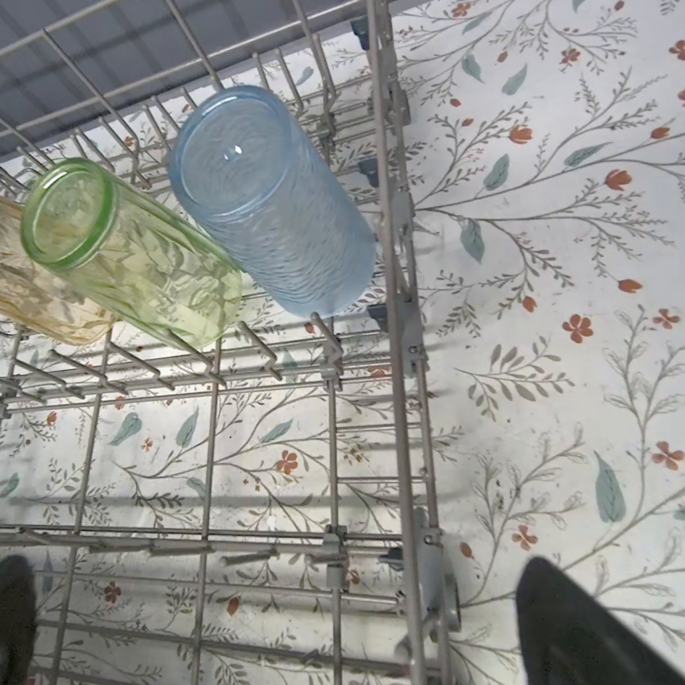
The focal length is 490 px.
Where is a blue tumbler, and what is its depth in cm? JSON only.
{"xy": [254, 184], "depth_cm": 22.1}
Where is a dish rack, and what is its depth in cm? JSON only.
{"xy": [380, 639], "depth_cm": 28.6}
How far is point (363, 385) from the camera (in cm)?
34.8
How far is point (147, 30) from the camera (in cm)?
53.8
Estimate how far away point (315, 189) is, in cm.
23.8
